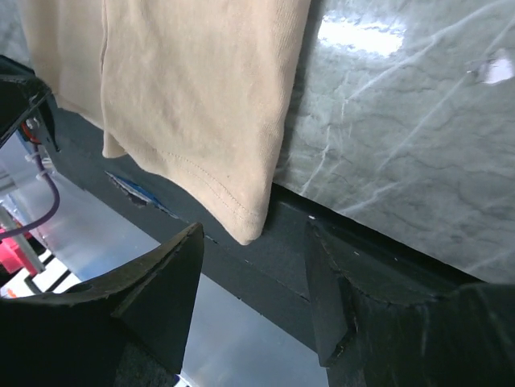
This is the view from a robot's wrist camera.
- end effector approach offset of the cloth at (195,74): 61 mm.
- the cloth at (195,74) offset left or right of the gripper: Left by 28 mm.
